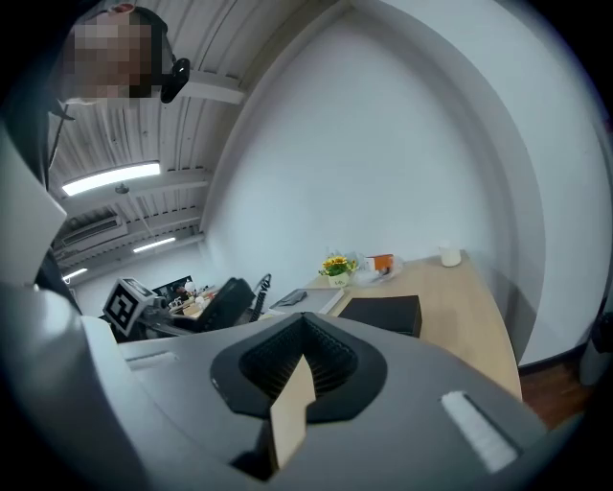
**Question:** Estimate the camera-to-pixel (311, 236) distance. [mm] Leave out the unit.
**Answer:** 1143

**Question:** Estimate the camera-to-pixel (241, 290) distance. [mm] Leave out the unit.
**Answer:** 221

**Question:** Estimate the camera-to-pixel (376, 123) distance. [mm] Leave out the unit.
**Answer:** 622

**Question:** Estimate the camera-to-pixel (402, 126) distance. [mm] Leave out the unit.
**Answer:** 546

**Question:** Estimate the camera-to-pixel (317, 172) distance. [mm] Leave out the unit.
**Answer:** 957

